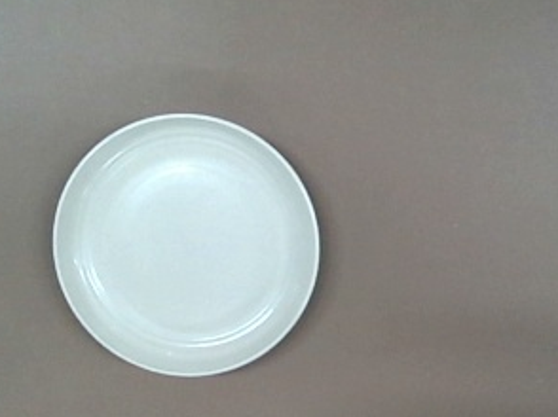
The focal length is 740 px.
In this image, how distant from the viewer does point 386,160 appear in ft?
1.864

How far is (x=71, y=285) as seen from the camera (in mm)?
562

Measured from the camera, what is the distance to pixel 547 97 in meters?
0.561

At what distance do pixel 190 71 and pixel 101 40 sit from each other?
69 mm

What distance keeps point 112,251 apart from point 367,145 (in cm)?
21.2

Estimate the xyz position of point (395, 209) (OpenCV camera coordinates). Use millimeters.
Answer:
(91, 2, 571)

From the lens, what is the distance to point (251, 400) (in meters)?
0.587

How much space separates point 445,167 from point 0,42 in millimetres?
347

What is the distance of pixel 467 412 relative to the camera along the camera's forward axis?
582 millimetres

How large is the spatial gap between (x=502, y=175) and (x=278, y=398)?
0.824ft

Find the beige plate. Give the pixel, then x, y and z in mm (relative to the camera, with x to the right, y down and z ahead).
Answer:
[186, 245], at (-71, 30, 572)

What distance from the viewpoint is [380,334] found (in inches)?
22.81

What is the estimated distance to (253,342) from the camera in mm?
566

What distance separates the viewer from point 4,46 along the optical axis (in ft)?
1.866

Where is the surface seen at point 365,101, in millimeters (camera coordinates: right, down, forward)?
(66, -80, 565)
